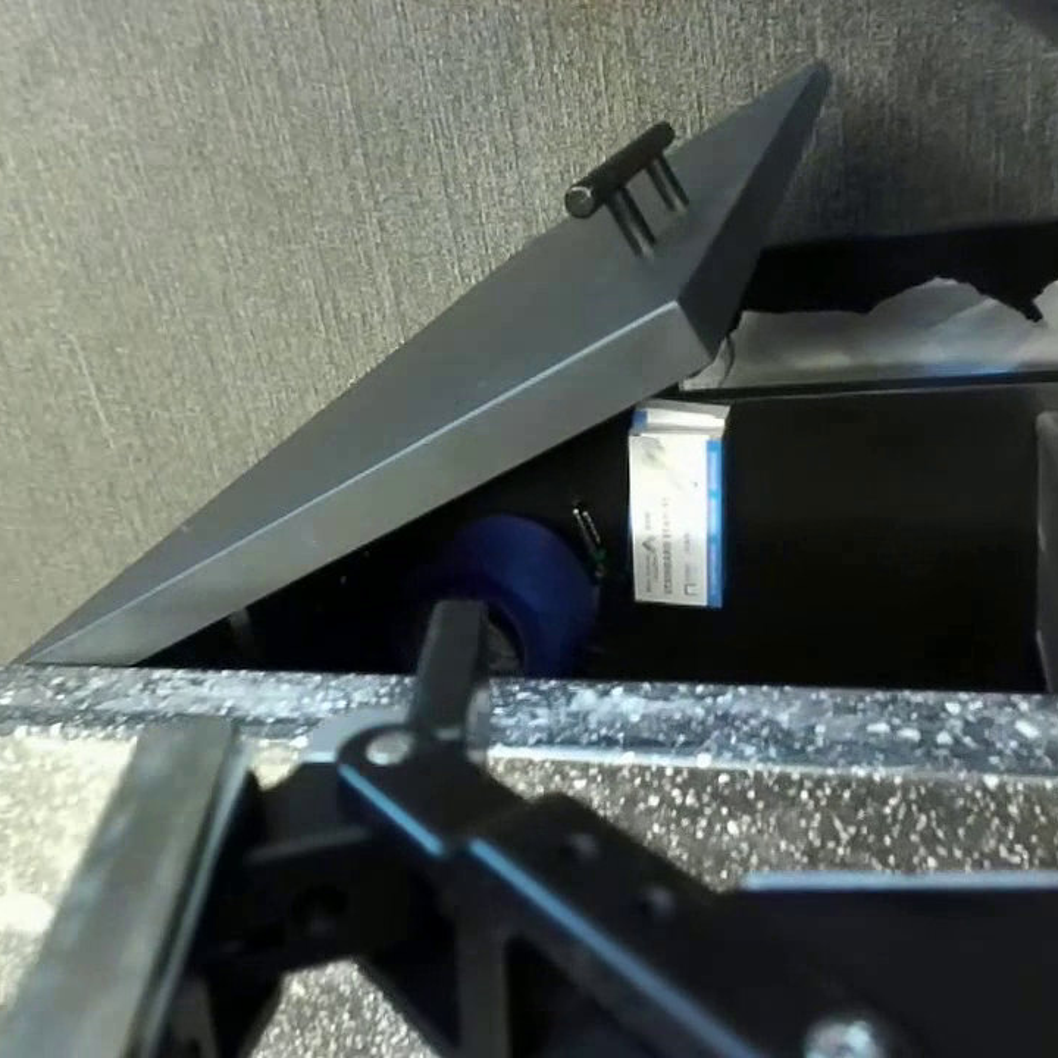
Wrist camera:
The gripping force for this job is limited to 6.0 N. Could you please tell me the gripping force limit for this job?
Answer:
The gripping force limit is 6.0 N.
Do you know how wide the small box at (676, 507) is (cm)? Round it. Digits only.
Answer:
6
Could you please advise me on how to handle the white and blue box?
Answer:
Please grip it gently by its opposite sides so that it isn't crushed.
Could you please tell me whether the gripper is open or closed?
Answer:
The gripper appears to be open, with its fingers apart.
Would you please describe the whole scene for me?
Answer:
The camera looks down past a black gripper and a speckled countertop at an open compartment with a dark interior and a grey front that has a dark bar handle. Inside are a round blue object with a hole in its middle and a small white and blue box. A textured grey surface fills the background.
